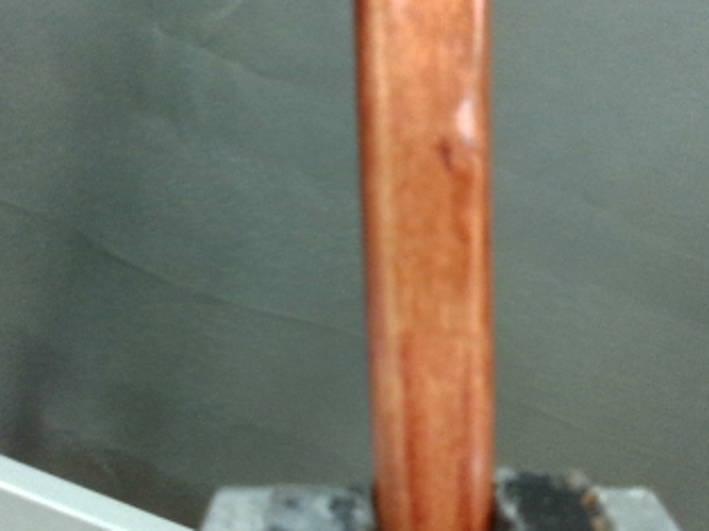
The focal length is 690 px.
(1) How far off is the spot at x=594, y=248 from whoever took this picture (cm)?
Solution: 38.1 cm
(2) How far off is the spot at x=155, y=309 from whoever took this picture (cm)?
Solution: 42.7 cm
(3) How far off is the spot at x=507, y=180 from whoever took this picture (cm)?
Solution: 37.2 cm
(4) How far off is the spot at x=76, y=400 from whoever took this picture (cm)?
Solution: 46.2 cm
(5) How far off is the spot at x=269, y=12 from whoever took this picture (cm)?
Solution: 35.3 cm
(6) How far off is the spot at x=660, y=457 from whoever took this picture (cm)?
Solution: 42.9 cm
